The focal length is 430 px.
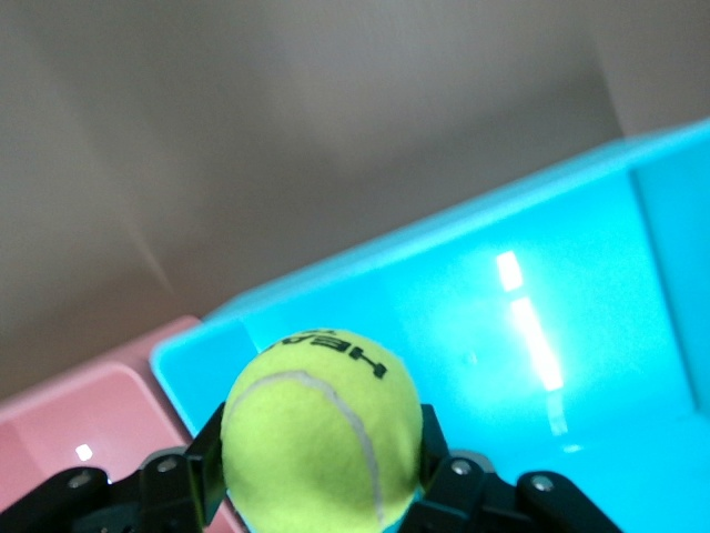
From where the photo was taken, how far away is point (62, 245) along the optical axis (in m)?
0.318

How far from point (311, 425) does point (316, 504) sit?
0.022 m

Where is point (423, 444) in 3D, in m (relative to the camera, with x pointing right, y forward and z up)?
(0.020, 0.128, -0.053)

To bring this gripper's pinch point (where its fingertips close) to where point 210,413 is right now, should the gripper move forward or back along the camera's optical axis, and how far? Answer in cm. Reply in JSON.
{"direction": "forward", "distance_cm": 8.5}

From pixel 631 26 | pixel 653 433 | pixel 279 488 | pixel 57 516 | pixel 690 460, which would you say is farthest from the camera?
pixel 653 433

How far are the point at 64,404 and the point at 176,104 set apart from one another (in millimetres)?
261

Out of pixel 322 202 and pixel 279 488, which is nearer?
pixel 279 488

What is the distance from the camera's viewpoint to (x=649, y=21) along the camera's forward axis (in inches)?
10.33

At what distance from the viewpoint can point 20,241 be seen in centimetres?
31.9

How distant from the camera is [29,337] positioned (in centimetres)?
33.9

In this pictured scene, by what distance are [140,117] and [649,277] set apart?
0.374 metres

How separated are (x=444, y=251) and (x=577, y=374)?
0.143 meters

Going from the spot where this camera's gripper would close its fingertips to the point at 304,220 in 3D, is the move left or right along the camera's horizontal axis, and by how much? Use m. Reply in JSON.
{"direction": "left", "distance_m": 0.027}

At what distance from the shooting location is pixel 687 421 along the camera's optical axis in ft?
1.080

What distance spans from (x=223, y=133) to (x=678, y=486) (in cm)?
39.4

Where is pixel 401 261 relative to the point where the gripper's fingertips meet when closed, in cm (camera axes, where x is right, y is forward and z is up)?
(4.2, 14.8, 6.5)

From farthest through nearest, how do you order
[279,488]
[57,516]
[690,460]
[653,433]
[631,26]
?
1. [653,433]
2. [690,460]
3. [631,26]
4. [279,488]
5. [57,516]

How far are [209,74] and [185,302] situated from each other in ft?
0.535

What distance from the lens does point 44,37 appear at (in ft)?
0.923

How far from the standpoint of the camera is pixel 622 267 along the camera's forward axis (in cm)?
30.3

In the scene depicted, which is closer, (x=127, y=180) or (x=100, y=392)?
(x=127, y=180)

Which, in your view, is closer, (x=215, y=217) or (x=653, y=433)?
(x=215, y=217)

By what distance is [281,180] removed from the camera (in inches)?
11.75

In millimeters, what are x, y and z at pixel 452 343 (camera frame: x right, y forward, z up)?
(71, 325, -57)

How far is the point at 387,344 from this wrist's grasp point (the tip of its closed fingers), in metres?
0.168

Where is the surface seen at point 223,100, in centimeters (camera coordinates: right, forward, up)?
(-9.0, 28.6, 11.2)

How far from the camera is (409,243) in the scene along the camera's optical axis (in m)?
0.242
